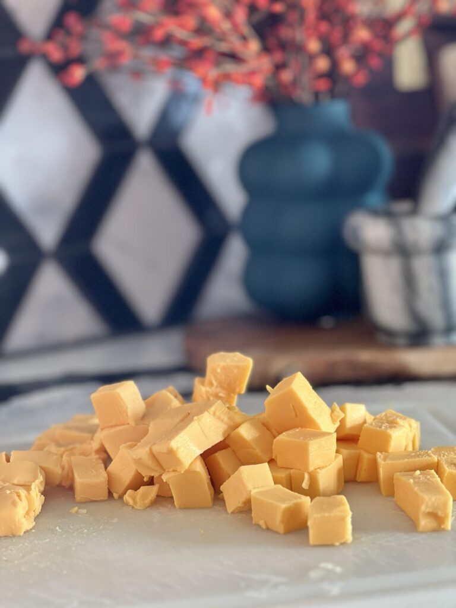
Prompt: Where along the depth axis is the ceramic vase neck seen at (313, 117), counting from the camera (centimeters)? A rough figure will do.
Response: 139 cm

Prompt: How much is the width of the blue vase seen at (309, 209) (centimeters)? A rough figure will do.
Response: 13 cm

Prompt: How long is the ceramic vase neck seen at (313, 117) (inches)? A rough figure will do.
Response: 3 in

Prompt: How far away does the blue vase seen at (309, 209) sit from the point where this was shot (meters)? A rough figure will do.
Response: 1.39 m

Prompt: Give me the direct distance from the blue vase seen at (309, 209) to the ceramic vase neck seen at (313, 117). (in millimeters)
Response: 94 mm

